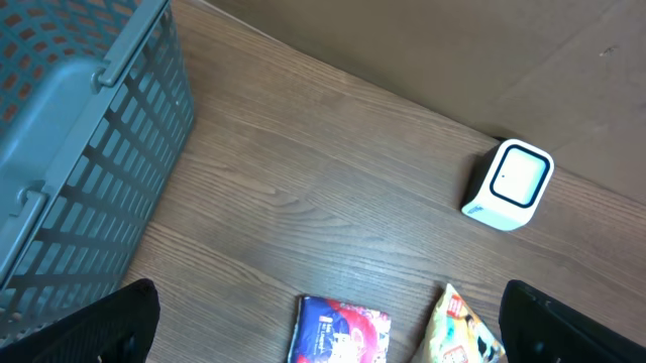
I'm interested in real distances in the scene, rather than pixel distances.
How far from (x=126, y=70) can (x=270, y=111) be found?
310 mm

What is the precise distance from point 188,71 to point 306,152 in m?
0.252

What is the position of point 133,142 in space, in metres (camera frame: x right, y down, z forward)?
(-0.199, -0.041, 0.341)

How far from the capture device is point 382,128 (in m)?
0.578

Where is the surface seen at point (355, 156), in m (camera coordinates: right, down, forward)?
(0.054, -0.043, 0.557)

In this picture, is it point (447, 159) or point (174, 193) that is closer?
point (174, 193)

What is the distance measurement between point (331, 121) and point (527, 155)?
313 mm

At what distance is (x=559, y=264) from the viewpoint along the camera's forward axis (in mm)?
545

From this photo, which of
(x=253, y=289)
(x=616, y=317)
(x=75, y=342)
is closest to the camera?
(x=75, y=342)

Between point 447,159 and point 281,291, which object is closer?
point 281,291

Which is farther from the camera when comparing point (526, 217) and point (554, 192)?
point (554, 192)

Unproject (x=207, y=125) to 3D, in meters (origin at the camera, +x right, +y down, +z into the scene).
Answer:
(-0.193, -0.094, 0.542)

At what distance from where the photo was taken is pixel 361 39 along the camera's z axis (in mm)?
525

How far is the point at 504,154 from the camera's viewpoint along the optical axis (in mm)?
500

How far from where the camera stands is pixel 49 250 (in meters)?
0.266

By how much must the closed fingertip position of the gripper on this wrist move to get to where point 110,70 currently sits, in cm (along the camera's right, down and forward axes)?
(-16.5, -12.1, 15.8)

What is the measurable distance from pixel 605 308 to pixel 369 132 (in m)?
0.483

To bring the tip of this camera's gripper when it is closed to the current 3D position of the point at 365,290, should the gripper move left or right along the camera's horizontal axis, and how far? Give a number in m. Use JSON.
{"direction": "right", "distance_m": 0.064}

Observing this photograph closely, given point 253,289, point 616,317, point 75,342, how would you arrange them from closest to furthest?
point 75,342
point 253,289
point 616,317

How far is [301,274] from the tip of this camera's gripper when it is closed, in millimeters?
412

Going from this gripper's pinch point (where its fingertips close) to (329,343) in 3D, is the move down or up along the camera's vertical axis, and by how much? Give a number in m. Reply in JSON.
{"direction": "down", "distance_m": 0.171}

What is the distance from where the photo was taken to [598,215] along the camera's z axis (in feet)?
1.904

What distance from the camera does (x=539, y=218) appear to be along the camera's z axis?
0.565 meters

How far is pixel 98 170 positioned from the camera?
295 mm

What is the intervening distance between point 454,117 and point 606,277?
37.1cm

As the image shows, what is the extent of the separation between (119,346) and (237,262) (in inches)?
16.94

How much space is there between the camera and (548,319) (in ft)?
0.225
